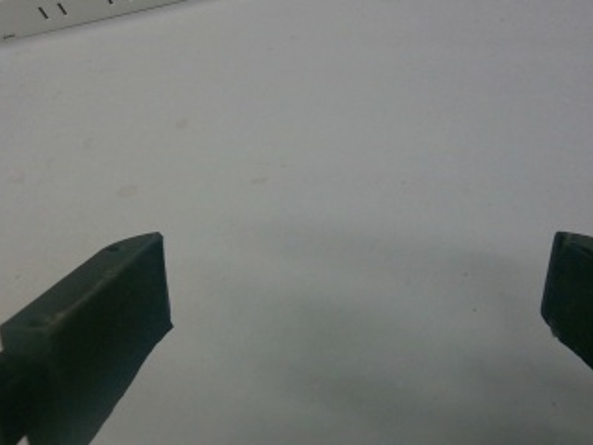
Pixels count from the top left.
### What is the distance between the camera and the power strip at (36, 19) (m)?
0.268

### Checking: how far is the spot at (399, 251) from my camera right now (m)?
0.136

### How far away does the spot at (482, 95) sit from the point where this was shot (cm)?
16.9

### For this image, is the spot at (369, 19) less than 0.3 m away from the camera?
Yes

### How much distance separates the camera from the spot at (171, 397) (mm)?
124

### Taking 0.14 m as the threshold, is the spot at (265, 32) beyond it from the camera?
Yes

